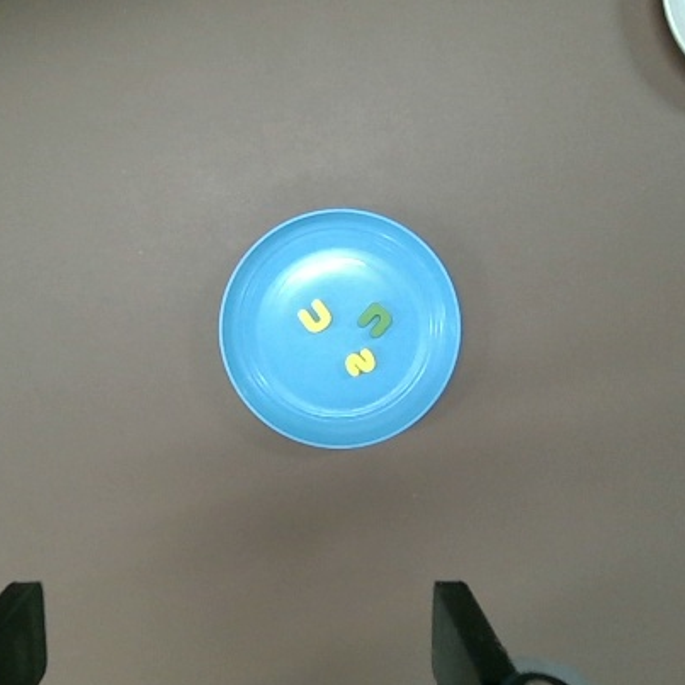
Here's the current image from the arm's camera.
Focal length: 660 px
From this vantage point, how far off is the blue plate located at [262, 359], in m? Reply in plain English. The blue plate located at [262, 359] sits about 0.561 m away.
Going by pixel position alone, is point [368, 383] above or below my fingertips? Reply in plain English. Point [368, 383] appears above the fingertips in the image.
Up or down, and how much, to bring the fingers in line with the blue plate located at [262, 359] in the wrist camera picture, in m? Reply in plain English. 0.017 m up in the wrist view.
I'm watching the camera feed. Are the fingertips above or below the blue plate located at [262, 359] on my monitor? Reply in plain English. The fingertips appear below the blue plate located at [262, 359] in the camera image.
